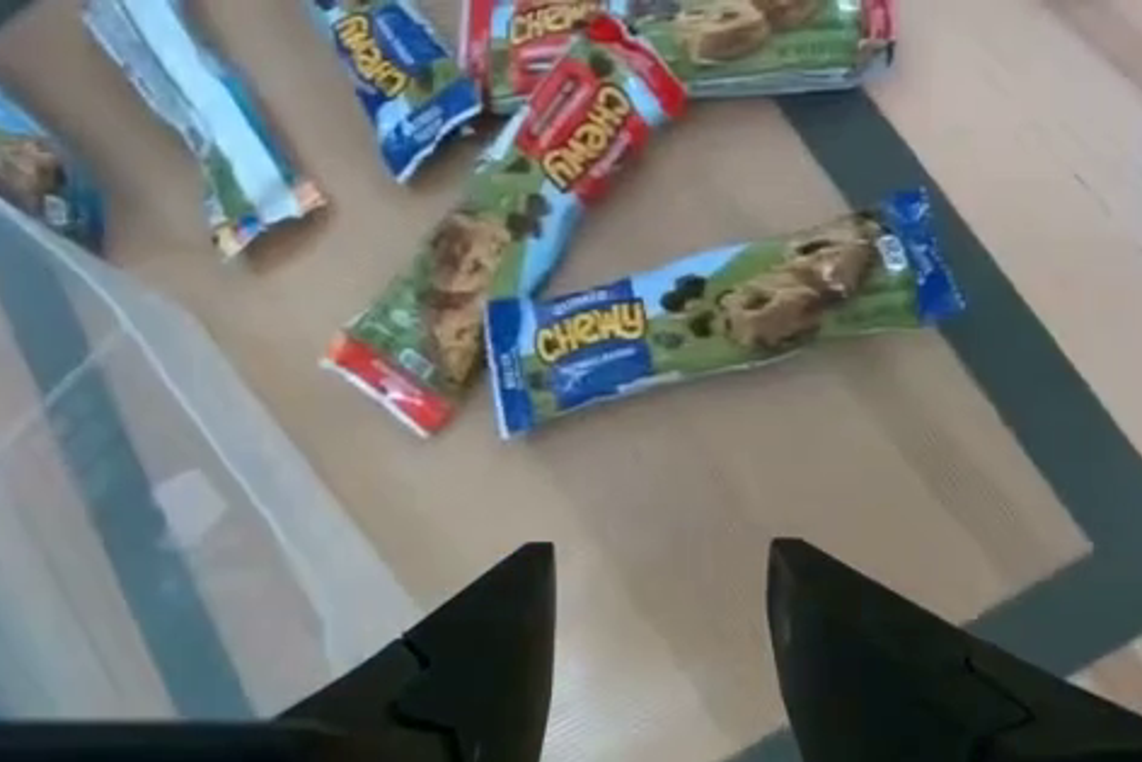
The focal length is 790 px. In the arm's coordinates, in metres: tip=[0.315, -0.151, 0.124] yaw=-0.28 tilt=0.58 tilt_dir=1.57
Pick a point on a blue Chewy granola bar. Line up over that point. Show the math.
Blue Chewy granola bar: pixel (422, 97)
Going straight down, the gripper lands at: (711, 593)
Offset right in the image ≈ -0.087 m
Offset up in the image ≈ 0.159 m
Image right, in the arm's axes = (cos(yaw), sin(yaw)) = (cos(-0.28), sin(-0.28)) = (0.961, -0.276)
Image up, in the arm's axes = (-sin(yaw), cos(yaw)) = (0.276, 0.961)
Move = offset right × image right + offset up × image up = -0.087 × (0.961, -0.276) + 0.159 × (0.276, 0.961) = (-0.040, 0.177) m
Goal = tip + move = (0.315, -0.151) + (-0.040, 0.177) = (0.275, 0.026) m
Length of the move = √((-0.040)² + 0.177²) = 0.181 m
Lined up before the move (within 0.02 m)? 0.181 ≥ 0.02, so no
